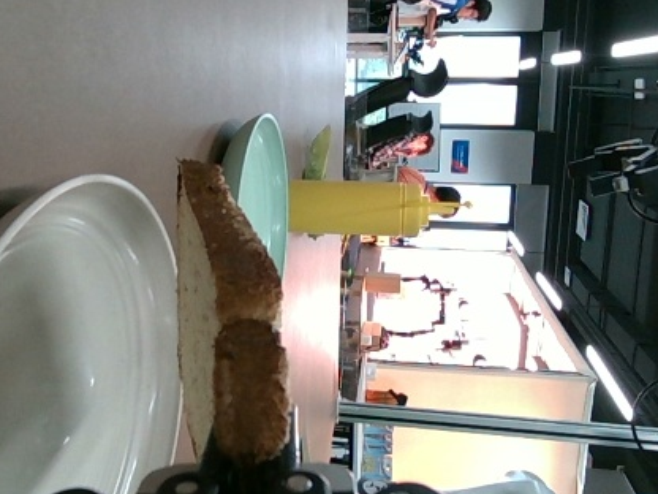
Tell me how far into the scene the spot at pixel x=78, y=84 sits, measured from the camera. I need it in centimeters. 25.9 centimeters
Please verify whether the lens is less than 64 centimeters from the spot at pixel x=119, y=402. Yep
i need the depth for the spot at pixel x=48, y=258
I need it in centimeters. 22.3 centimeters
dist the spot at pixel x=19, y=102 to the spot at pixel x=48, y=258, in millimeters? 60 millimeters
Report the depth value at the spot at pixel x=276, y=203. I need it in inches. 24.1 inches
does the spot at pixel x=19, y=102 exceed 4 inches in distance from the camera Yep
